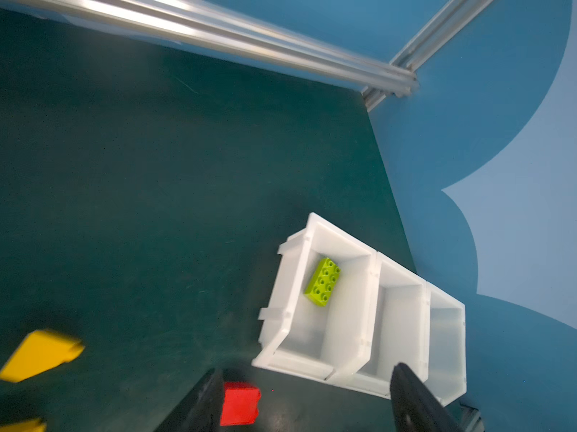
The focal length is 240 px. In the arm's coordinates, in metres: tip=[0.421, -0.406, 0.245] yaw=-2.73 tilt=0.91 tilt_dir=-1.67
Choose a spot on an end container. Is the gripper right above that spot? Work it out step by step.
End container: pixel (344, 239)
Going straight down, the gripper lands at: (195, 335)
Error right in the picture ≈ 0.159 m
Error up in the picture ≈ 0.109 m
Picture right, in the arm's axes = (cos(yaw), sin(yaw)) = (cos(-2.73), sin(-2.73)) = (-0.916, -0.400)
Picture up, in the arm's axes = (-sin(yaw), cos(yaw)) = (0.400, -0.916)
Move = error right · picture right + error up · picture up = 0.159 · (-0.916, -0.400) + 0.109 · (0.400, -0.916) = (-0.102, -0.163) m
Goal = tip + move = (0.421, -0.406) + (-0.102, -0.163) = (0.319, -0.569) m
Distance to move = √((-0.102)² + (-0.163)²) = 0.192 m
Lined up (within 0.02 m)? 0.192 ≥ 0.02, so no
